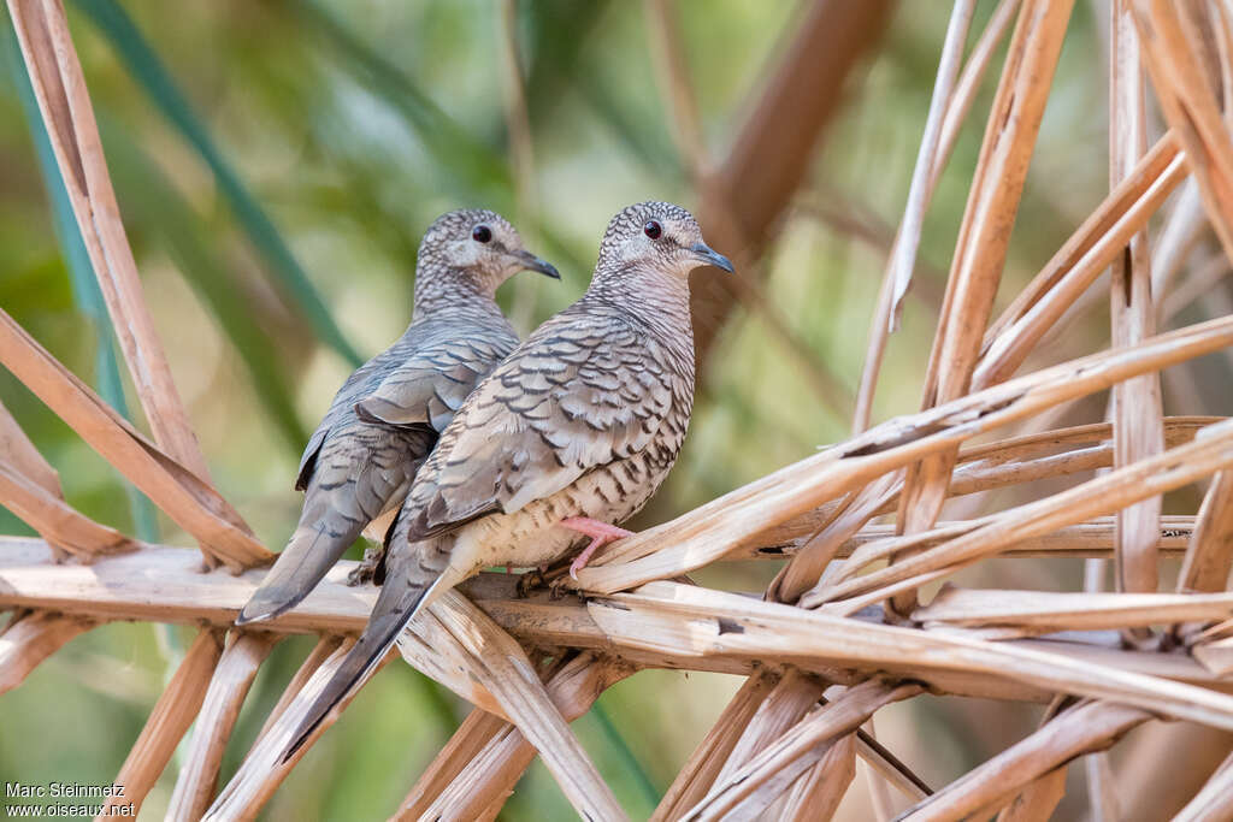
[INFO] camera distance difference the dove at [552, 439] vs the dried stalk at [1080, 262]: 9 cm
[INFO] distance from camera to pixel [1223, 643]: 40 cm
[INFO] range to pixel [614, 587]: 49 cm
